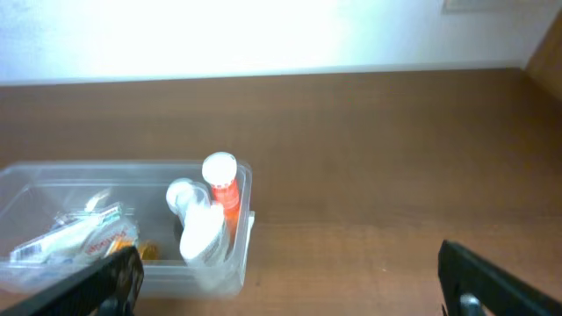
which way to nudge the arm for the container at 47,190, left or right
left
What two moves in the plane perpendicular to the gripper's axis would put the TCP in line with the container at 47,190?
31.2 cm left; 12.7 cm down
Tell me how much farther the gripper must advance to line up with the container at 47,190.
about 25.3 cm
